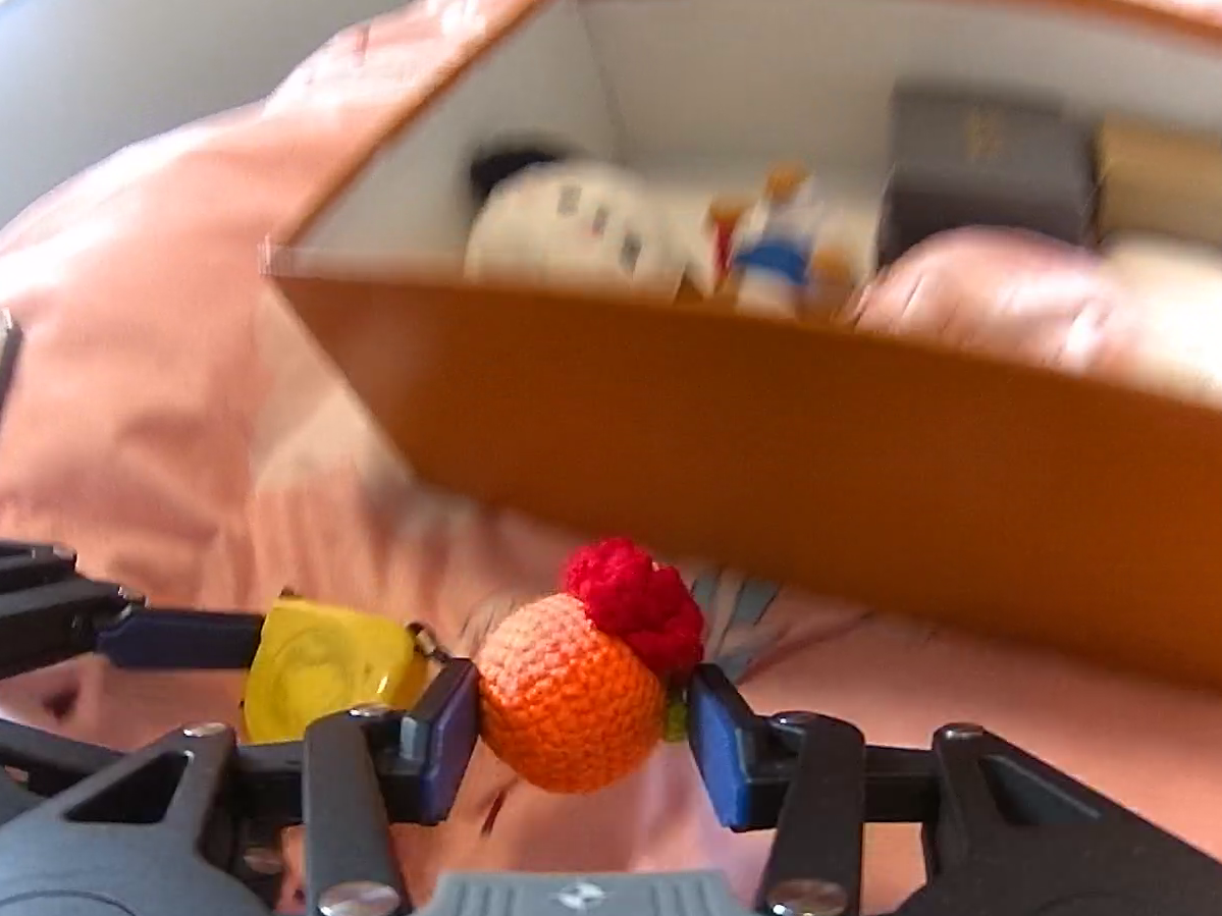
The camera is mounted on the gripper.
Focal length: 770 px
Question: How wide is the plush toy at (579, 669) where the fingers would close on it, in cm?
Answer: The plush toy at (579, 669) is roughly 4.7 cm across.

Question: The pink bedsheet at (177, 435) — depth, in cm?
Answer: The image puts the pink bedsheet at (177, 435) at a depth of 24.7 cm.

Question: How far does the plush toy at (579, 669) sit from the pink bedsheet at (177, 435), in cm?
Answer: From the pink bedsheet at (177, 435) to the plush toy at (579, 669) it is 19.3 cm.

